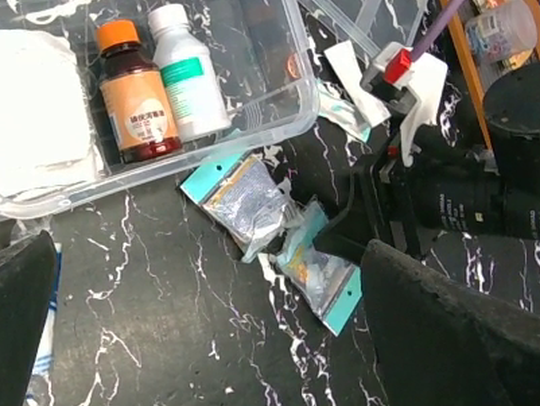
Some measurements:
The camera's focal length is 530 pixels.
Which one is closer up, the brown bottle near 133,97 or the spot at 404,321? The spot at 404,321.
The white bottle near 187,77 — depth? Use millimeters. About 376 mm.
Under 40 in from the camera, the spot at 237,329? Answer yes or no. Yes.
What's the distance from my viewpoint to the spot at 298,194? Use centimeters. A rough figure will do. About 48 cm.
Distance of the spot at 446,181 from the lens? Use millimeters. About 373 mm.
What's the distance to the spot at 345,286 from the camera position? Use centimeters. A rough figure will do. About 50 cm.
